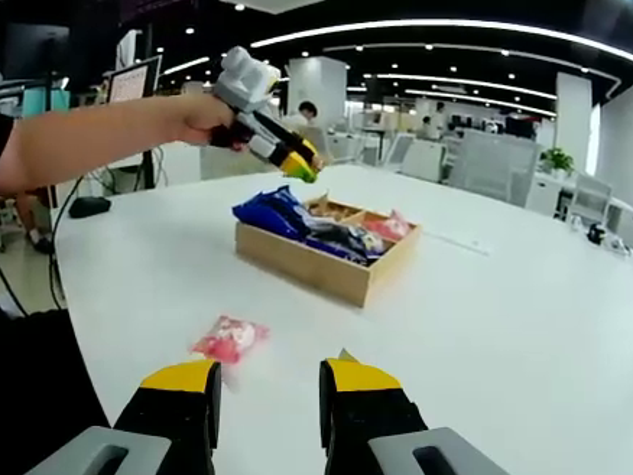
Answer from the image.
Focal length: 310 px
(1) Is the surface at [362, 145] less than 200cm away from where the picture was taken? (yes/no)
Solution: No.
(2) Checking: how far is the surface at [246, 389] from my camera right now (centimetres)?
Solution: 20.5cm.
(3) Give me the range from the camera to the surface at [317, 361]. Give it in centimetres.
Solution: 24.3cm.
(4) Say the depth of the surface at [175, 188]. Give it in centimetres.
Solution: 74.0cm.
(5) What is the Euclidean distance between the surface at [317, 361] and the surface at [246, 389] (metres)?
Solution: 0.065m.
